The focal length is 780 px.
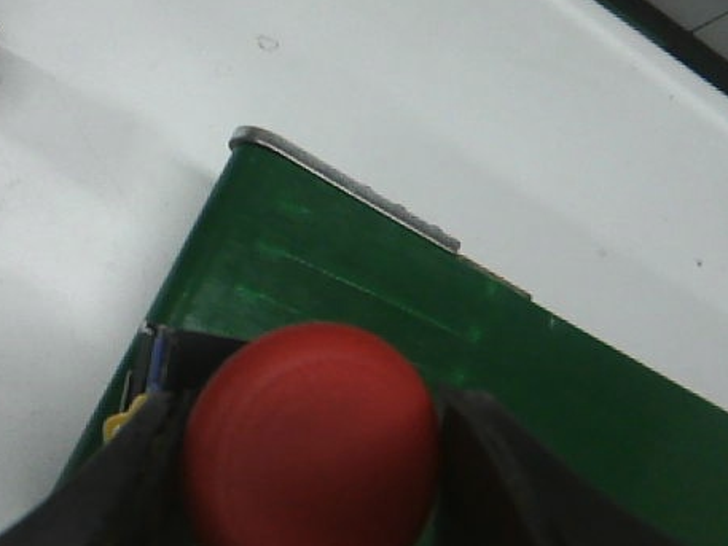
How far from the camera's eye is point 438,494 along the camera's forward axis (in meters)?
0.119

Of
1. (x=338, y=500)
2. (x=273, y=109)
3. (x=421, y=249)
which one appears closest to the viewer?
(x=338, y=500)

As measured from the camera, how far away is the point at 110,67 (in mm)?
293

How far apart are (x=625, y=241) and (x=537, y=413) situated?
14.5cm

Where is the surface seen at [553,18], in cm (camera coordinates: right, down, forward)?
(9.0, -12.1, 38.0)

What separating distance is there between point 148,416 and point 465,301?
16.3cm

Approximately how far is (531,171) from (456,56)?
62 mm

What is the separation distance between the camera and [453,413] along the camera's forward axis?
0.379ft

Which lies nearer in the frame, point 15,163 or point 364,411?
point 364,411

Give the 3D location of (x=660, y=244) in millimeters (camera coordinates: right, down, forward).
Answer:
(141, -14, 385)

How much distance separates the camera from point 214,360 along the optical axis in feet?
0.504

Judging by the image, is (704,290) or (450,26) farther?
(704,290)

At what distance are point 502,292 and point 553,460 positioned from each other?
16.5 cm

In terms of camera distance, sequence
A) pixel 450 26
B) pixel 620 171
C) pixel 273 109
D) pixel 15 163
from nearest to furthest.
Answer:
pixel 15 163
pixel 273 109
pixel 450 26
pixel 620 171

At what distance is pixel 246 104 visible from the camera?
31.2cm

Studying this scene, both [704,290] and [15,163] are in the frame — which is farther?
[704,290]

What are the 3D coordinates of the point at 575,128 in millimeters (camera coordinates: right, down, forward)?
(99, -68, 376)

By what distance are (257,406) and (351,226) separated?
143 mm

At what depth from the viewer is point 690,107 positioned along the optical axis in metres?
0.406

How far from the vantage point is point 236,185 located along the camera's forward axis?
0.235m

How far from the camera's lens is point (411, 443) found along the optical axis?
11.4cm

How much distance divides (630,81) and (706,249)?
3.54 inches

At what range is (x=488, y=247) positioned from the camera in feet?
1.137
